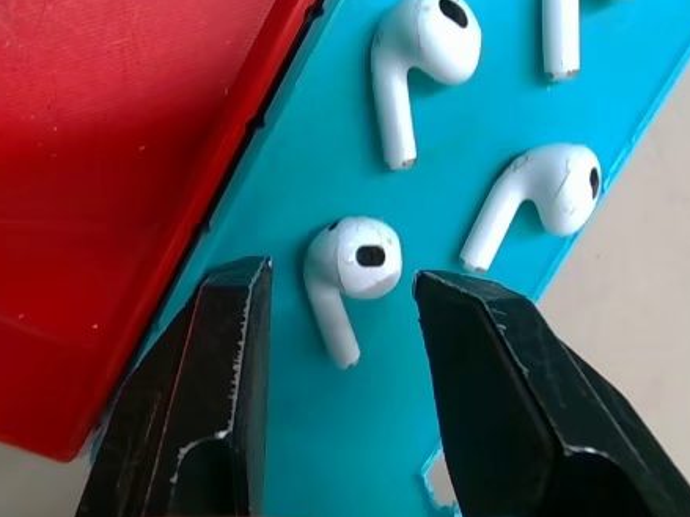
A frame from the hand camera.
how far pixel x=157, y=162 from pixel x=220, y=404
In m, please.
Answer:
0.058 m.
how far pixel x=121, y=461 from pixel x=544, y=63
In m, please.
Answer:
0.099 m.
how far pixel x=280, y=203 from pixel x=447, y=319
In m, please.
Answer:
0.040 m.
Am I right that pixel x=588, y=285 is closer to the camera than pixel x=157, y=162, or not? Reply YES or NO.
Answer:
NO.
Pixel x=280, y=203: more than 0.2 m from the lens or not? Reply YES or NO.
Answer:
NO.
